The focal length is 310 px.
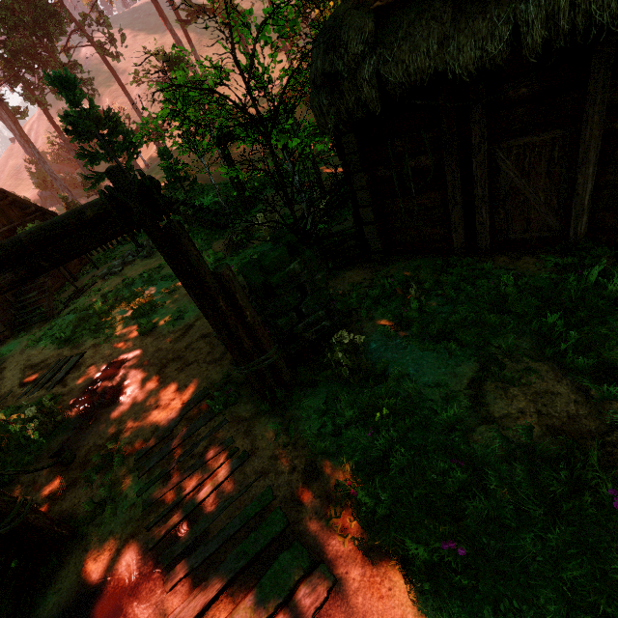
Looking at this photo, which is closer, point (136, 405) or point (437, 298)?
point (437, 298)

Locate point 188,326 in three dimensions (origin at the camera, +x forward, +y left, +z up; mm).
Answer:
(8086, 3146, -467)

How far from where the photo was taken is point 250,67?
478 centimetres

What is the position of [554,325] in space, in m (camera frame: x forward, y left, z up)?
(4.22, -3.36, -0.23)

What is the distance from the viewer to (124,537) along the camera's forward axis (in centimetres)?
408

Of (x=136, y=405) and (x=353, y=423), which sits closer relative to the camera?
(x=353, y=423)

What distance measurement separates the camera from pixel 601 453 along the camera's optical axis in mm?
2953

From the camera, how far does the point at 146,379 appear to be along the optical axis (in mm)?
6898

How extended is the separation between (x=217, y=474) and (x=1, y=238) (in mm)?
18269

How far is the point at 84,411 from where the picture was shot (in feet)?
22.1

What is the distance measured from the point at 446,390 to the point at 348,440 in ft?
4.64

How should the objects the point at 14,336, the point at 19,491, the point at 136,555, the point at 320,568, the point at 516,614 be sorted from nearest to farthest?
the point at 516,614
the point at 320,568
the point at 136,555
the point at 19,491
the point at 14,336

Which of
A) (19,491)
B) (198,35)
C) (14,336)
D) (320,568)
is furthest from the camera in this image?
(198,35)

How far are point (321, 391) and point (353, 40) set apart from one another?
5.39 m

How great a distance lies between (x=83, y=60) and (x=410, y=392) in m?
110

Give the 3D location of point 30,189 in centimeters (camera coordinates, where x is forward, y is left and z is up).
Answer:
(5925, 5342, 2287)

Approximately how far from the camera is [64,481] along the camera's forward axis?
5.34 m

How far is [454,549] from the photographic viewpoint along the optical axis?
2727mm

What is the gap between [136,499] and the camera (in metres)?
4.48

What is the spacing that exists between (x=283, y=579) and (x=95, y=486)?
145 inches

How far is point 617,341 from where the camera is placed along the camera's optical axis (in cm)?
371

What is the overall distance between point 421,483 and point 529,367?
2.01 m

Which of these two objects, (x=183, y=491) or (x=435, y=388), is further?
(x=183, y=491)
